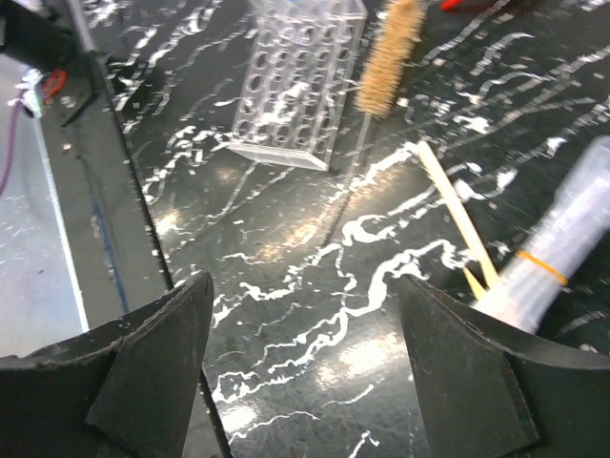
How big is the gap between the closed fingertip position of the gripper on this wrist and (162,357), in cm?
6.5

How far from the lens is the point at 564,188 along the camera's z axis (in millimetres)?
199

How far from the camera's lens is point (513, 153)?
23.6 centimetres

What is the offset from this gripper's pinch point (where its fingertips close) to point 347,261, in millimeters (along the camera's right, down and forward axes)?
(30, 2, 129)

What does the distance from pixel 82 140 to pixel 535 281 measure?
479mm

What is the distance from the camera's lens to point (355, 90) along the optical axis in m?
0.290

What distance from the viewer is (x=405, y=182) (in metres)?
0.265

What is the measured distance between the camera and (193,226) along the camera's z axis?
350mm

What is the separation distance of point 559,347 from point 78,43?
0.580 m

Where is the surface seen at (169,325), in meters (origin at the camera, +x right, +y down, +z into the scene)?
(-0.038, 0.025, 0.102)

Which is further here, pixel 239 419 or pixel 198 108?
pixel 198 108

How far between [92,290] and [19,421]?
0.396 m

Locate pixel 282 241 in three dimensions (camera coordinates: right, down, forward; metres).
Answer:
(-0.021, 0.007, 0.305)

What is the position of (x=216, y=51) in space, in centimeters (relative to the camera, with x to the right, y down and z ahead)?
(-9.0, -17.8, 36.3)

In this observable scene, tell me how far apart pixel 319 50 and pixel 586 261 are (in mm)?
244

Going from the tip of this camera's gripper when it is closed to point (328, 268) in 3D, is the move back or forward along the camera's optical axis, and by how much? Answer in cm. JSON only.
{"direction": "forward", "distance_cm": 13.5}

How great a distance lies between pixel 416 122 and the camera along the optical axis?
0.266 meters

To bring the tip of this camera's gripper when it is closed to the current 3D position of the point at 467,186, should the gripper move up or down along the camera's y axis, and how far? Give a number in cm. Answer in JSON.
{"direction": "up", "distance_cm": 5.0}

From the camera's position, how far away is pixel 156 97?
0.394m

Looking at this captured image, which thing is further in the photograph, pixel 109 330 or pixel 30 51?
pixel 30 51

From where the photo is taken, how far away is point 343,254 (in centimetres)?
28.0

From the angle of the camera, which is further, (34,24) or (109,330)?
(34,24)

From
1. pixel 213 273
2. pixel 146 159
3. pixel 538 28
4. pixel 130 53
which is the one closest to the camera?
pixel 538 28

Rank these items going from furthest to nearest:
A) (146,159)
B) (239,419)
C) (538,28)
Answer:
(146,159), (239,419), (538,28)

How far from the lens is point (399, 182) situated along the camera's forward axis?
10.51 inches

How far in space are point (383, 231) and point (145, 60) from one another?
1.096ft

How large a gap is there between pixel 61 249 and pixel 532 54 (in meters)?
0.495
